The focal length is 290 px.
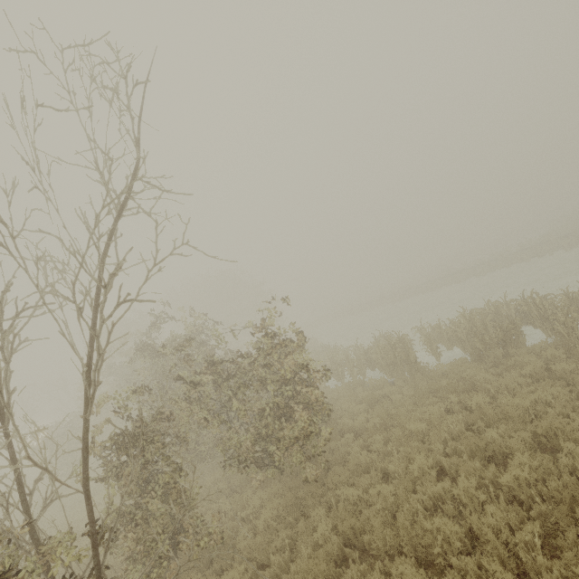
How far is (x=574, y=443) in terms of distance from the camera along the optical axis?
5.50 meters

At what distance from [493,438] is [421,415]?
8.23 feet

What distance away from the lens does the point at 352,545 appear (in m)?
6.01

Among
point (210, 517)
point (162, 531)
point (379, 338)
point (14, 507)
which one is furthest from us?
point (379, 338)

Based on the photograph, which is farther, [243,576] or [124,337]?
[124,337]

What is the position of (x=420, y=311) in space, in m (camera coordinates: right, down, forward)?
(14.29, 2.42, 31.66)

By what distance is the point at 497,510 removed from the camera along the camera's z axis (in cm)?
493

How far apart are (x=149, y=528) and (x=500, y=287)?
30866 millimetres

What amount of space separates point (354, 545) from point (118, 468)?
522 centimetres

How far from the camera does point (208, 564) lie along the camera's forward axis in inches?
282

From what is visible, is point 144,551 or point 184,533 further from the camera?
point 184,533

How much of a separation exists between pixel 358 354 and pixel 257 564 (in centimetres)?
1259

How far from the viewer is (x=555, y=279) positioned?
21547mm

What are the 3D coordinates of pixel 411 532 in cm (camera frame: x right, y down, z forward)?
(219, 436, 520)

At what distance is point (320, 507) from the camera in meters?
7.18

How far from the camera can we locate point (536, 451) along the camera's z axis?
6344 mm

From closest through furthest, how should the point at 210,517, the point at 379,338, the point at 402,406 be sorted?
the point at 210,517
the point at 402,406
the point at 379,338

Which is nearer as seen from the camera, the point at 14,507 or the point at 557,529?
the point at 14,507

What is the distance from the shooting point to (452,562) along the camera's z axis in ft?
15.2

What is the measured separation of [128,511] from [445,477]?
23.5ft

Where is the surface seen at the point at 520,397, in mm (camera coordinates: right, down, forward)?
(6219, 2909, 7789)
